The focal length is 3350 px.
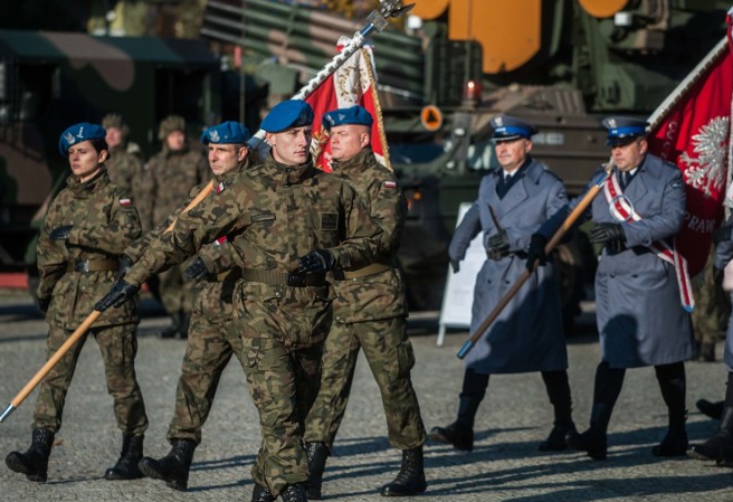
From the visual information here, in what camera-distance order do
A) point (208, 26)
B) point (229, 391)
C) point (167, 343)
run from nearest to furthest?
1. point (229, 391)
2. point (167, 343)
3. point (208, 26)

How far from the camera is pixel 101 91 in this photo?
32.4 meters

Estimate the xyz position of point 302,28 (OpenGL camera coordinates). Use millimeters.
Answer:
(-693, 2397, -36161)

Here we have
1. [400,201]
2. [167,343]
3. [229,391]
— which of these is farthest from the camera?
[167,343]

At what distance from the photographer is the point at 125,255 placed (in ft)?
47.4

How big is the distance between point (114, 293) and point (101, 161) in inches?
117

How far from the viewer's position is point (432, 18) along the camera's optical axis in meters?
33.6

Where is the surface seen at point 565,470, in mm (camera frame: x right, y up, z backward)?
(1008, -1106, -16918)

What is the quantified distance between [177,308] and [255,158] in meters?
11.6

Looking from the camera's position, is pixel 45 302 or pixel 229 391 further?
pixel 229 391

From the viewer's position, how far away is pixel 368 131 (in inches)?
624

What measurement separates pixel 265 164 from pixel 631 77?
18.2 meters

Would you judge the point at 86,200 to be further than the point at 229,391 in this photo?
No

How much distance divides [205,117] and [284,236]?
20.6 m

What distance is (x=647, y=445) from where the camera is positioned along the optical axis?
18.4 m

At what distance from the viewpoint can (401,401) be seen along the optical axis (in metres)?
15.4

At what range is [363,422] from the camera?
66.0ft

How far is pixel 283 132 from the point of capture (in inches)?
528

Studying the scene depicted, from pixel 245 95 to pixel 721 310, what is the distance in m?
10.3

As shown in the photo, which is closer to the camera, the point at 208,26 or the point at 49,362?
the point at 49,362

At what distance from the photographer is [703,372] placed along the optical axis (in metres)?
24.1

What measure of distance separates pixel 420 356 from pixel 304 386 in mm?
12653

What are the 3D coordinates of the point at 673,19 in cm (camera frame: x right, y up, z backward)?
(297, 224, -3242)
